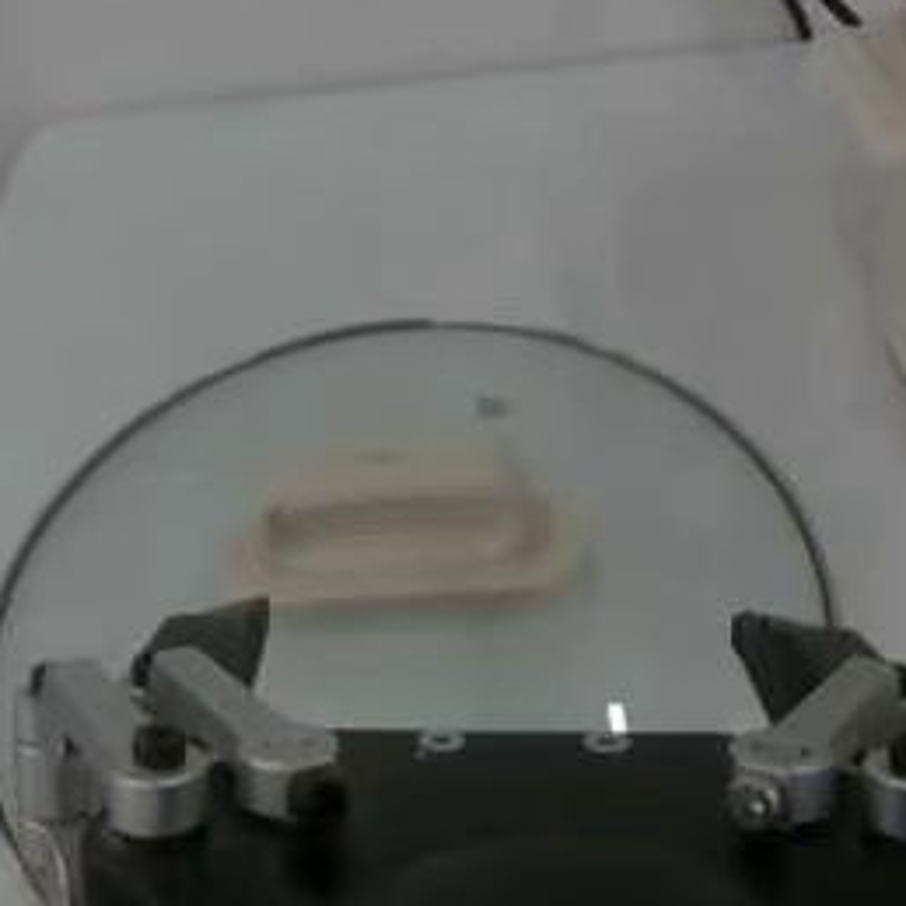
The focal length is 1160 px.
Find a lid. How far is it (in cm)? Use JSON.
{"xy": [512, 526], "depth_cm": 36.4}
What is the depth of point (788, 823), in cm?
14.9
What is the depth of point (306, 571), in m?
0.36
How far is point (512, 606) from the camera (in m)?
0.38
